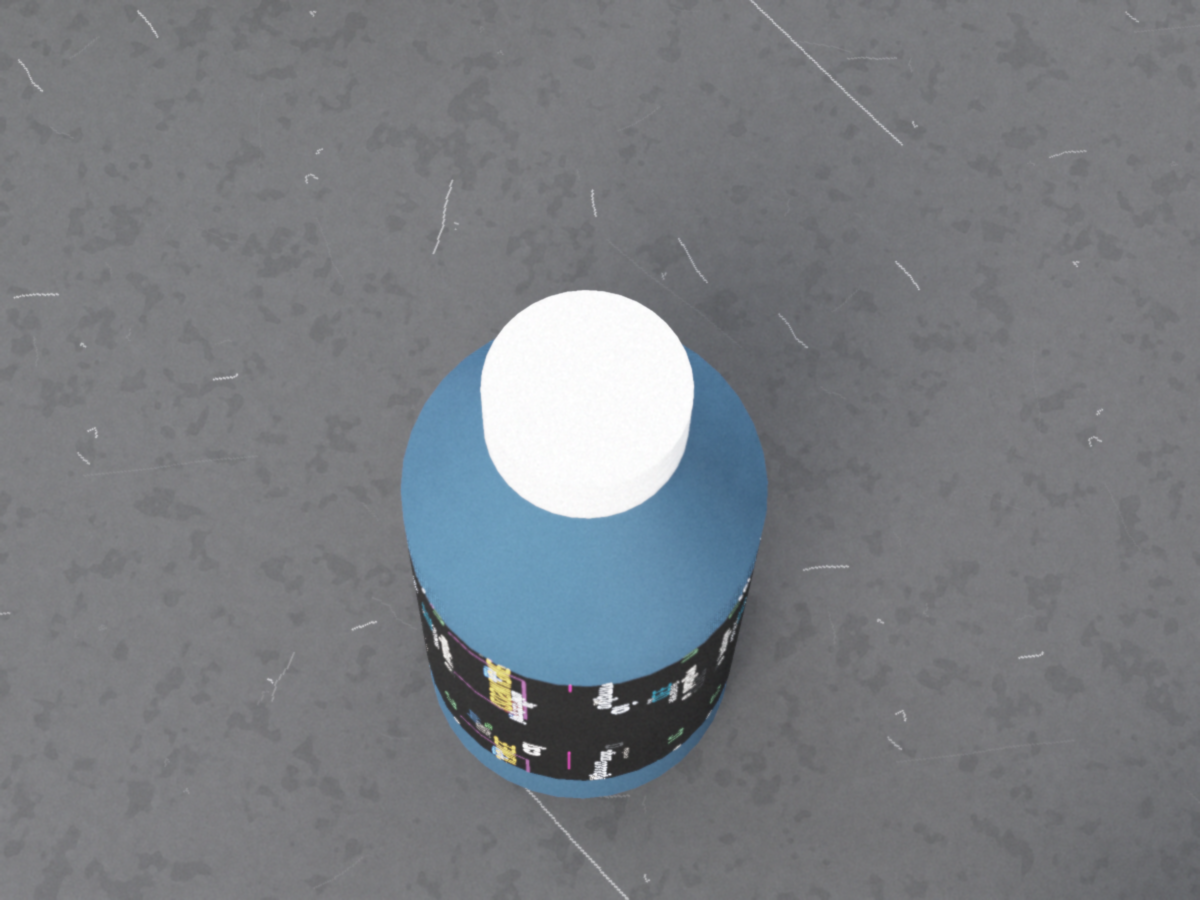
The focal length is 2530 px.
**Question:** At what distance from the camera does the bottle at pixel (582, 544) appear?
(A) 0.187 m
(B) 0.373 m
**Answer:** B

**Question:** Calculate the distance from the bottle at pixel (582, 544) to the spot at pixel (559, 419).
(A) 0.024 m
(B) 0.013 m
**Answer:** A

**Question:** How far into the scene is the spot at pixel (710, 594), counting from the camera?
(A) 0.389 m
(B) 0.058 m
(C) 0.206 m
(D) 0.109 m
**Answer:** A

**Question:** Give me the depth of the spot at pixel (559, 419).
(A) 0.358 m
(B) 0.239 m
**Answer:** A

**Question:** Okay, the spot at pixel (436, 475) versus the spot at pixel (845, 689): which one's closer to the camera?
(A) the spot at pixel (436, 475)
(B) the spot at pixel (845, 689)
**Answer:** A

**Question:** How far does the spot at pixel (428, 555) lie from the point of view of this shot?
(A) 0.737 m
(B) 0.391 m
**Answer:** B

